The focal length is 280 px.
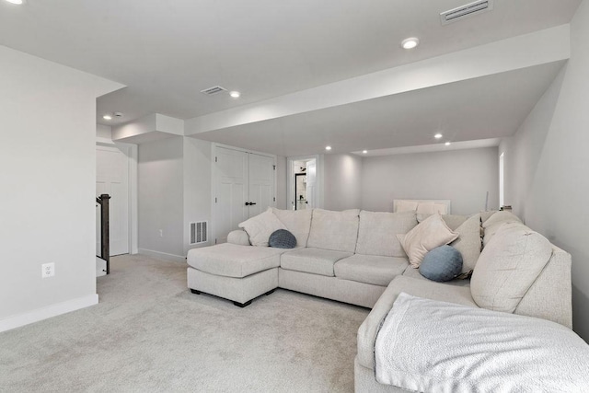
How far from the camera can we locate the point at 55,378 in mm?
1678

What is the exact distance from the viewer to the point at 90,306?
279 cm

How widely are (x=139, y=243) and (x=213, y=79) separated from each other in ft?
12.1

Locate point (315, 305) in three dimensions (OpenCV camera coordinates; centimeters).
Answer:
(20, 107, 279)

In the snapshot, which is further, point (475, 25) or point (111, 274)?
point (111, 274)

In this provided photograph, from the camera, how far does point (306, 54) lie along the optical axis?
2.49 metres

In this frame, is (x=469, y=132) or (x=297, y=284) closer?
(x=297, y=284)

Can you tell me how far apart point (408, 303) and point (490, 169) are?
279 inches

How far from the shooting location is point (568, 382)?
0.92m

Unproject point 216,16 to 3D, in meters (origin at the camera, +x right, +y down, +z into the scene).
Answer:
(-0.54, -1.26, 1.97)

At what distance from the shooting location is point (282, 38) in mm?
2236

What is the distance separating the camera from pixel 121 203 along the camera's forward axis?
5.05 meters

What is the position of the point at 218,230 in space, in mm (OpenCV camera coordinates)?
(-1379, 618, 5113)

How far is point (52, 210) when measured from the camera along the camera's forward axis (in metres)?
2.62

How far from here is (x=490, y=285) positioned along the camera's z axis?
5.10 feet

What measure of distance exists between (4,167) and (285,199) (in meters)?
5.03

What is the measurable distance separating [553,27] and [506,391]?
2.49m

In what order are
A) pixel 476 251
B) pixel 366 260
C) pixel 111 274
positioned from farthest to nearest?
1. pixel 111 274
2. pixel 366 260
3. pixel 476 251

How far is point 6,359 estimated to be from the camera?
6.20ft

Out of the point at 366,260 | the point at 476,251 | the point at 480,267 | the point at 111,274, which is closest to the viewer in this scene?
the point at 480,267

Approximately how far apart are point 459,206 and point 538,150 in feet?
17.1

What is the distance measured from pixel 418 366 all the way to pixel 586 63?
2088mm

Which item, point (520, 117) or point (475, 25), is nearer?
point (475, 25)
